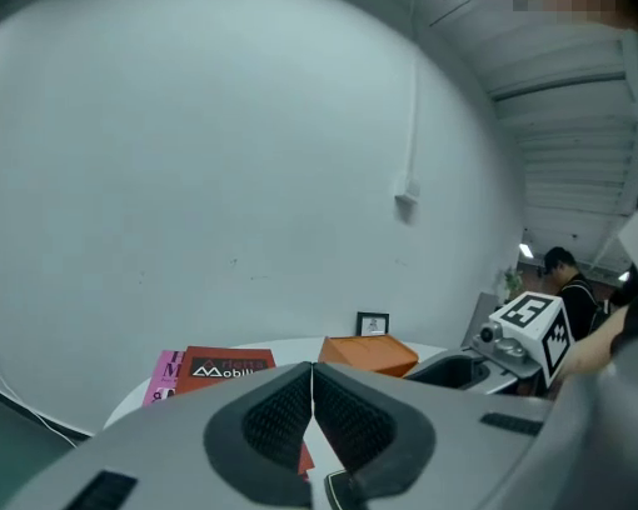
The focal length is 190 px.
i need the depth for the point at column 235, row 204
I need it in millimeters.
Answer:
452
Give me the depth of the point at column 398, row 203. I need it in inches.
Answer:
26.1
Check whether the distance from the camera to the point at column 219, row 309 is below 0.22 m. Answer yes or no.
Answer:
No.
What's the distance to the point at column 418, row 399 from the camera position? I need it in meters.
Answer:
0.058
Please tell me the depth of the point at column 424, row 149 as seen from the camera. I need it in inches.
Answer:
27.2
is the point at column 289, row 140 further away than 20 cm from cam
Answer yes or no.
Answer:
Yes.
